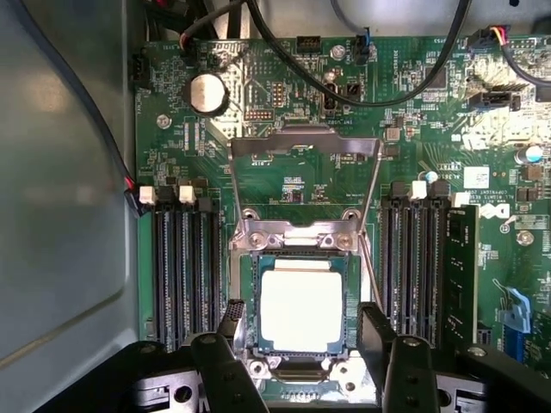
Which one's nearer, the spot at (15, 120) or the spot at (109, 134)?
the spot at (15, 120)
Tell me the distance from the viewpoint to the spot at (536, 142). (in centimetres)
17.8 centimeters
How much is the distance from the spot at (275, 314) to the seated cpu near (302, 310)? (in centimetres)
1.5 centimeters
What distance is the seated cpu near (302, 310) from the camera at? (in centimetres)
17.7 centimeters
For this image, determine the depth of the spot at (518, 283). (in centimetres)
18.1 centimeters
Where along the depth axis is the spot at (275, 314), counting from the camera? (in centimetres)
17.8 centimeters
Estimate depth: the spot at (204, 77). (in centimetres)
17.8 centimeters
the depth at the spot at (346, 83)? (in centimetres)
18.0 centimeters
